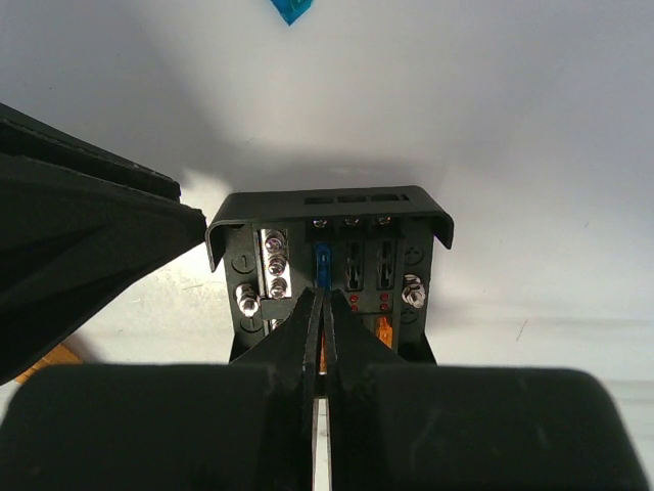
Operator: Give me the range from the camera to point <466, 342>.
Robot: about 0.209 meters
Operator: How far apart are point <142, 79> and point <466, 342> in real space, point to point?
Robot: about 0.190 meters
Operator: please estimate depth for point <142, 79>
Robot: about 0.147 meters
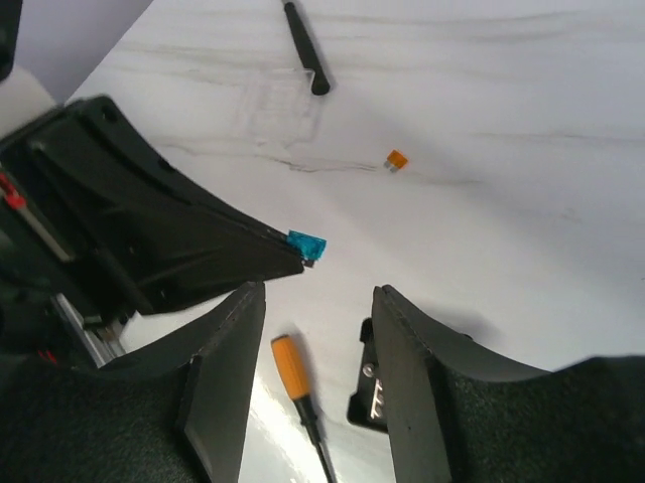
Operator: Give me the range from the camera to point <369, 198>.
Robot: about 0.389 meters
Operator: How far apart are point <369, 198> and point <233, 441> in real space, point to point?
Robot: about 0.310 meters
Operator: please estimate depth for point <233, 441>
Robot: about 0.101 meters
